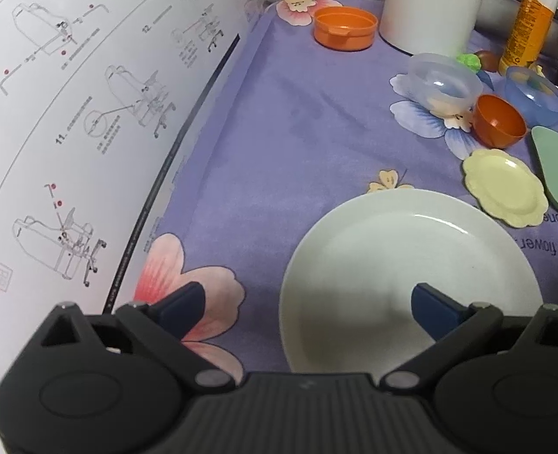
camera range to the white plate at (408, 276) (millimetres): 203
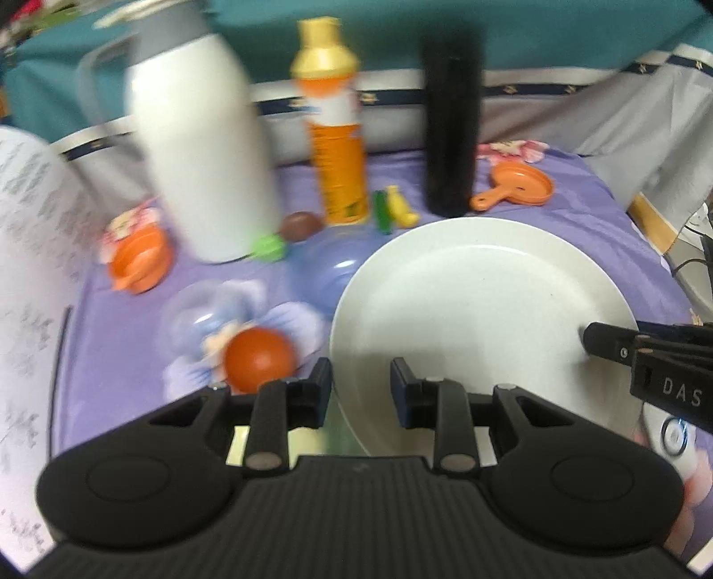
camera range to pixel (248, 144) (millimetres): 310
